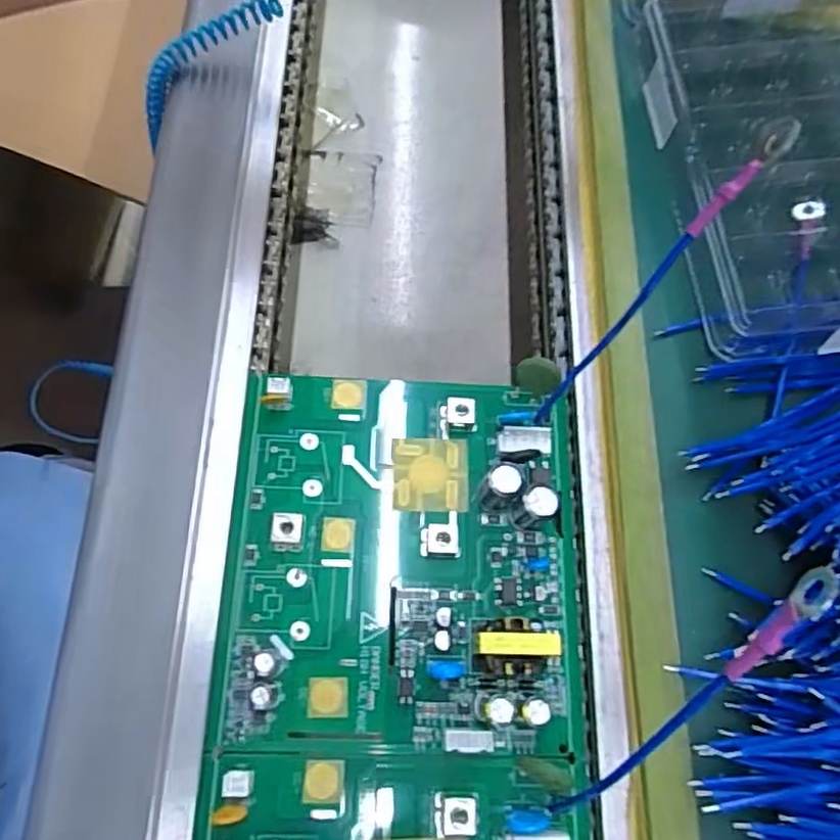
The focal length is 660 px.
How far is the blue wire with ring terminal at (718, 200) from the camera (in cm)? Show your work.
Endpoints: (795, 120), (538, 420)
Real span ≈ 12.4 cm
Apparent span = √((795 − 538)² + (420 − 120)²) = 395 px
Distance from the camera = focal length × real span ÷ apparent span = 660 × 12.4 ÷ 395 = 20.7 cm
